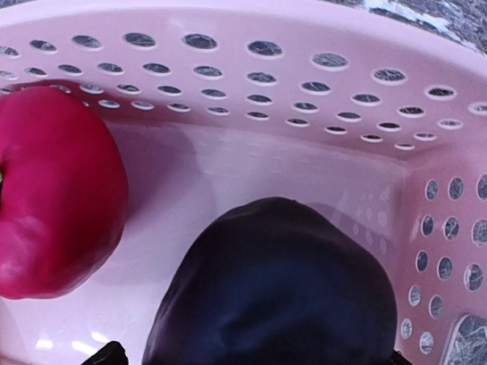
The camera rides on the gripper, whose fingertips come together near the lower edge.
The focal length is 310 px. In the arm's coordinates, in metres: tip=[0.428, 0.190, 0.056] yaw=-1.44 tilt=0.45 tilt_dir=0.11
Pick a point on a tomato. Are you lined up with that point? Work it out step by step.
Tomato: at (50, 185)
Spot straight below the gripper: (248, 363)
Error right in the picture ~ -0.054 m
Error up in the picture ~ 0.059 m
Picture right, in the arm's axes = (cos(yaw), sin(yaw)) = (cos(-1.44), sin(-1.44)) = (0.130, -0.991)
Picture up, in the arm's axes = (-sin(yaw), cos(yaw)) = (0.991, 0.130)
Move = error right * picture right + error up * picture up = -0.054 * (0.130, -0.991) + 0.059 * (0.991, 0.130) = (0.051, 0.061) m
Target = tip + move = (0.428, 0.190) + (0.051, 0.061) = (0.479, 0.251) m
Distance to move = sqrt(0.051**2 + 0.061**2) = 0.080 m
Lined up (within 0.02 m)? 0.080 >= 0.02, so no
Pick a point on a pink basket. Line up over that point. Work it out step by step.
Pink basket: at (236, 100)
Spot straight below the gripper: (248, 363)
Error right in the picture ~ -0.004 m
Error up in the picture ~ 0.086 m
Picture right, in the arm's axes = (cos(yaw), sin(yaw)) = (cos(-1.44), sin(-1.44)) = (0.130, -0.991)
Picture up, in the arm's axes = (-sin(yaw), cos(yaw)) = (0.991, 0.130)
Move = error right * picture right + error up * picture up = -0.004 * (0.130, -0.991) + 0.086 * (0.991, 0.130) = (0.085, 0.015) m
Target = tip + move = (0.428, 0.190) + (0.085, 0.015) = (0.513, 0.205) m
Distance to move = sqrt(0.085**2 + 0.015**2) = 0.086 m
Lined up before moving (within 0.02 m)? 0.086 >= 0.02, so no
